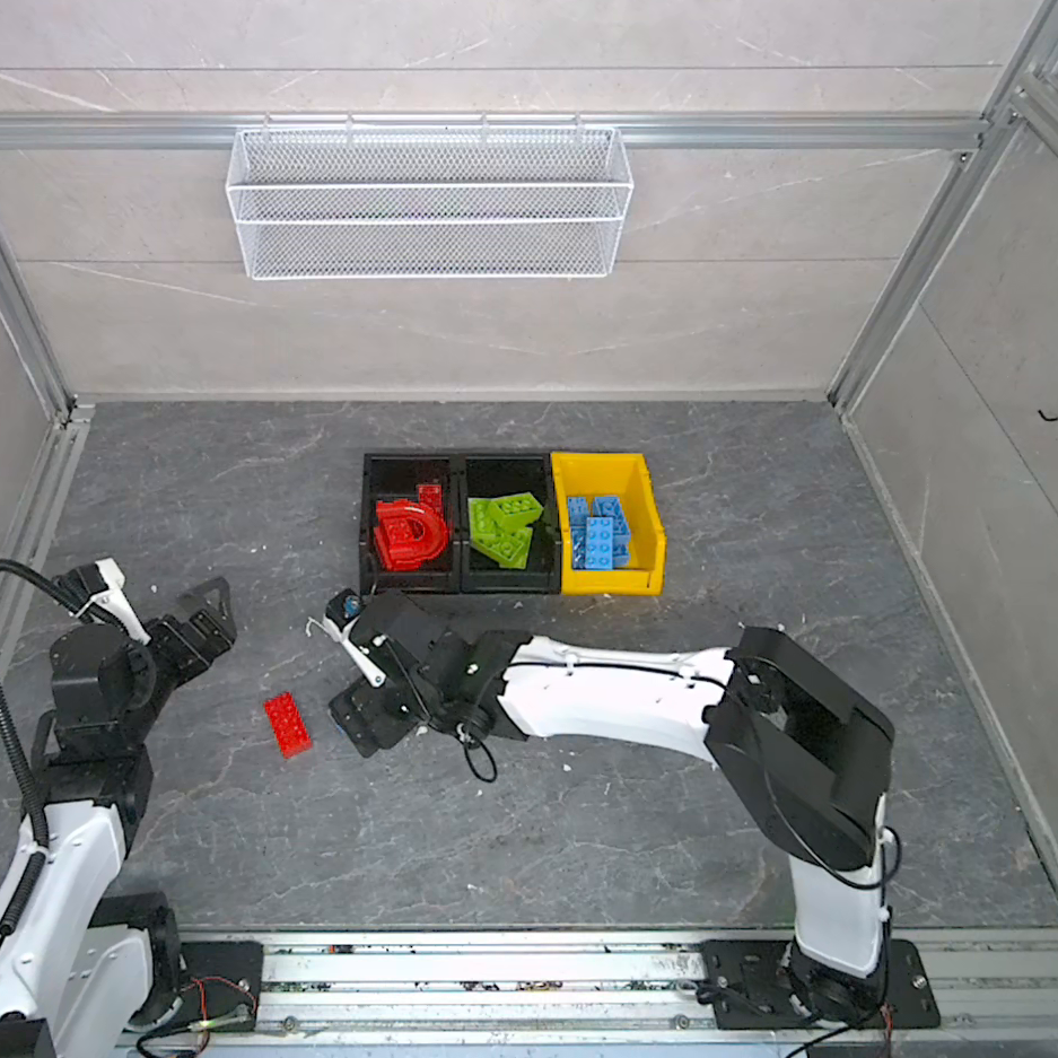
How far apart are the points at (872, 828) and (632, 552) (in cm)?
56.8
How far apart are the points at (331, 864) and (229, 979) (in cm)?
13.2
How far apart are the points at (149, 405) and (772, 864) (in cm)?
99.1
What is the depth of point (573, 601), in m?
1.008
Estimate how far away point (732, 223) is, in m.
1.046
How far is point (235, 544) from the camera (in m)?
1.062
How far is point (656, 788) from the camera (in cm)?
87.0
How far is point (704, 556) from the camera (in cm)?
106.0
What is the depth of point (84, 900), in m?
0.538
